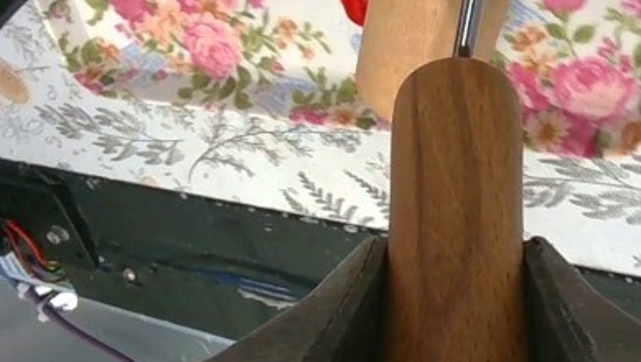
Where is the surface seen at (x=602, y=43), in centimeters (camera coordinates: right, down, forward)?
(9.8, -4.8, 23.5)

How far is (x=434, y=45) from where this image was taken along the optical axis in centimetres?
19.4

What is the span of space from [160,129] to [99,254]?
5.99 inches

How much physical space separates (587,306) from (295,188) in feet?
0.93

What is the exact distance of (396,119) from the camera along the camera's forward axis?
0.501ft

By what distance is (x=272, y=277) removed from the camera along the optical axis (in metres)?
0.43

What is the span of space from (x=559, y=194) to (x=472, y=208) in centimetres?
17.3

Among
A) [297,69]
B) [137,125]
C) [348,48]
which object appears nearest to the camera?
[348,48]

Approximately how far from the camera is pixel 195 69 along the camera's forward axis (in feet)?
1.18

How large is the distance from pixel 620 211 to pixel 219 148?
0.686ft

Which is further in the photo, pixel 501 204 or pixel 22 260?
pixel 22 260

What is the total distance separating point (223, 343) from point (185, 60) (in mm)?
223

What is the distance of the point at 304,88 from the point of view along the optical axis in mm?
326

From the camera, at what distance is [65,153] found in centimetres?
47.5

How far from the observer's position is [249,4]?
0.32 m

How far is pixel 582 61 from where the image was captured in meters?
0.24

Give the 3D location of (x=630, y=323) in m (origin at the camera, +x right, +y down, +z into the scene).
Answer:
(0.042, 0.019, 0.091)

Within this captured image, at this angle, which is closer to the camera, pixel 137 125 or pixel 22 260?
pixel 137 125

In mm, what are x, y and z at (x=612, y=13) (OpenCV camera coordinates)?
(98, -57, 227)

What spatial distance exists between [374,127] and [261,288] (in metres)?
0.16

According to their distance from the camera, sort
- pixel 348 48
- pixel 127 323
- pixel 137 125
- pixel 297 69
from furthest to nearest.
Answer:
pixel 127 323, pixel 137 125, pixel 297 69, pixel 348 48

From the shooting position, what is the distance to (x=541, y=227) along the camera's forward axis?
30.1cm

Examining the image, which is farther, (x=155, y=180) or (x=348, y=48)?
(x=155, y=180)
